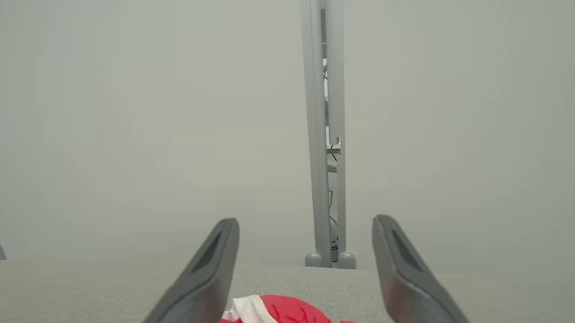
the spot at pixel (510, 127) camera range: 57.0 cm
closer: the spot at pixel (11, 192) or the spot at pixel (371, 36): The spot at pixel (371, 36)
depth of the spot at pixel (542, 105): 54.8 cm
estimated depth of the spot at pixel (38, 154): 79.5 cm
the spot at pixel (172, 191) distance to camera: 75.8 cm
distance the spot at pixel (172, 191) to the spot at pixel (542, 105): 75.0 cm
the spot at pixel (334, 244) depth: 71.9 cm
